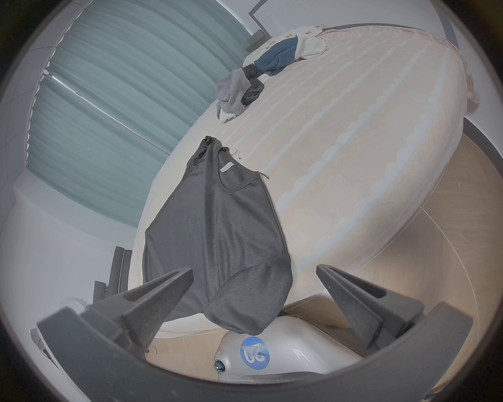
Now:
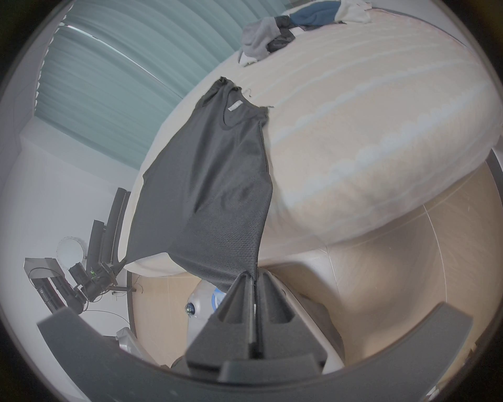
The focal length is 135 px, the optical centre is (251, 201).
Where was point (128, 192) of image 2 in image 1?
[127, 251]
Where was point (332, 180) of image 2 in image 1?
[338, 238]
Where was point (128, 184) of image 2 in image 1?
[126, 242]
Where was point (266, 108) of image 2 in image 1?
[259, 174]
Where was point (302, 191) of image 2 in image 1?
[315, 253]
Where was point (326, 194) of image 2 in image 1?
[335, 250]
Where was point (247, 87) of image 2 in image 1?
[234, 148]
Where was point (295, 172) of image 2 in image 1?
[305, 237]
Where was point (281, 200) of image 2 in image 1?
[298, 264]
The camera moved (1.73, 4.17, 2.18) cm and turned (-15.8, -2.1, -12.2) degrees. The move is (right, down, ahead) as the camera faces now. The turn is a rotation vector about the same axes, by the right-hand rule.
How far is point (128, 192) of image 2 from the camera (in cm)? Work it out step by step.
In image 1: (127, 251)
Lens distortion: too large to triangulate
Depth by eye ~ 184.8 cm
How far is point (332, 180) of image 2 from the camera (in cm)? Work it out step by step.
In image 1: (338, 238)
Lens distortion: too large to triangulate
Depth by eye ~ 11.1 cm
